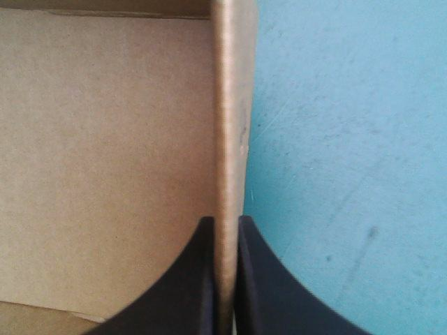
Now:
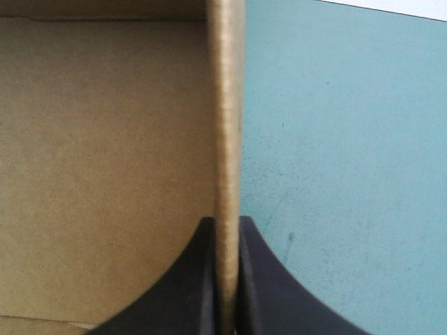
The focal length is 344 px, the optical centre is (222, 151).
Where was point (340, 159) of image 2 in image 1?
out of view
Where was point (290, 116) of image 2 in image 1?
[407, 27]
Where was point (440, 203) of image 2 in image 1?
out of view
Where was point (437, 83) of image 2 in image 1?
out of view
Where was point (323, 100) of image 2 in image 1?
out of view
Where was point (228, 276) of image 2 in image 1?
moved
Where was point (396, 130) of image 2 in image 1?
out of view
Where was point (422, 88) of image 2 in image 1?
out of view
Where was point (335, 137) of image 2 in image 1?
out of view
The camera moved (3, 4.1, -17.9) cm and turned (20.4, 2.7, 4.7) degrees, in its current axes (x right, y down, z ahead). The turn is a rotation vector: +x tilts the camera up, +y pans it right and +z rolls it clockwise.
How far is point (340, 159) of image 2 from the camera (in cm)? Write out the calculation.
Same point in image 1: out of view, so can't triangulate
Depth by eye: about 44.0 cm
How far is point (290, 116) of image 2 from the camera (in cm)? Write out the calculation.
Same point in image 1: (407, 27)
Lens distortion: small
With the camera's turn undone = (407, 27) rotated by (-20.4, -2.7, -4.7) degrees = (370, 143)
Disparity in x = 370 - 290 = 80 px
Pixels from centre = 370 - 222 = 148 px
Depth = (focal length * move right - pixels from centre * move ahead) / disparity = (344 * 3 - 148 * (-17.9)) / 80 = (1032 - (-2649.2)) / 80 = 3681.2 / 80 = 46.0 cm
